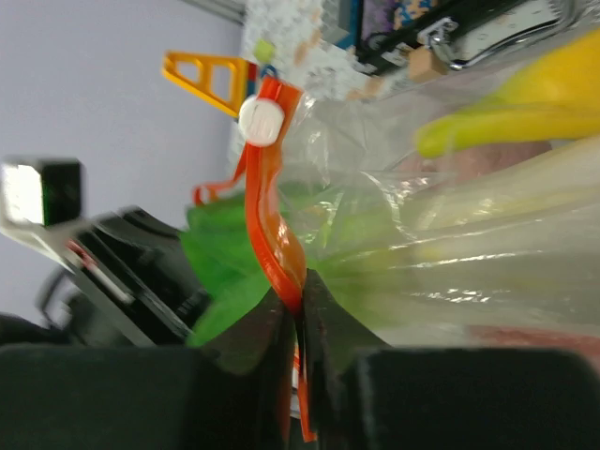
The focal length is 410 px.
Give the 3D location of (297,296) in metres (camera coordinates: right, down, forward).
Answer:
(-0.001, 0.020, 0.115)

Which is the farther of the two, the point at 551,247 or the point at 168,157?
the point at 168,157

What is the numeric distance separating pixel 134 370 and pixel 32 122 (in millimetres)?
831

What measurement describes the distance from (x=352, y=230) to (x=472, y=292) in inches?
2.33

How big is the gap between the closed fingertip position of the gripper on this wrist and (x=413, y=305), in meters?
0.058

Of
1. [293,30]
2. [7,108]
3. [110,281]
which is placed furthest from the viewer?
[7,108]

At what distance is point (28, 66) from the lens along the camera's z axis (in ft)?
2.309

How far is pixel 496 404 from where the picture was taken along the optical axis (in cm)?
3.1

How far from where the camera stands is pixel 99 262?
235 mm

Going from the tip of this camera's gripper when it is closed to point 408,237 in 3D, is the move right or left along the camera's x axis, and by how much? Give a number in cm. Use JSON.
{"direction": "right", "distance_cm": 4.9}

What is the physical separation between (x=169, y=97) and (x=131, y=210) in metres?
0.624

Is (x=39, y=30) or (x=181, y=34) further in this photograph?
(x=181, y=34)

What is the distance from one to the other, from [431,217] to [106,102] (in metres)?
0.757

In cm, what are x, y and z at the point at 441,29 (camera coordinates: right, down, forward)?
(11.3, -15.6, 32.3)

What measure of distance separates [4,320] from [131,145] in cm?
60.1

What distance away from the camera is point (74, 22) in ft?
2.442

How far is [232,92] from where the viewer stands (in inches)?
25.09

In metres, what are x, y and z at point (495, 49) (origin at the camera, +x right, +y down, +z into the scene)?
(0.151, -0.135, 0.311)

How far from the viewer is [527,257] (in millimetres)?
171

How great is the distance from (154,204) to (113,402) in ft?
2.694

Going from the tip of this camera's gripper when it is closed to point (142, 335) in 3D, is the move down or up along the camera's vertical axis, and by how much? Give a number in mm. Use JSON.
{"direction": "down", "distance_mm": 43}

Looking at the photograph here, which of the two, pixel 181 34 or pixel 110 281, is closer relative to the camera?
pixel 110 281

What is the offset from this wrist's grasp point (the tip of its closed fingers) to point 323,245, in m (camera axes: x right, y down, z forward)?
(0.011, -0.011, 0.038)

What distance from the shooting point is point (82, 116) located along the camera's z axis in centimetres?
74.3

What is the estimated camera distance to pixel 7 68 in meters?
0.688

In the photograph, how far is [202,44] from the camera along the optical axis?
0.871 meters

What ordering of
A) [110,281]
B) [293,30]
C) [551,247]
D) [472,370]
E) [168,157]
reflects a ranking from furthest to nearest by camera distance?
[168,157], [293,30], [110,281], [551,247], [472,370]
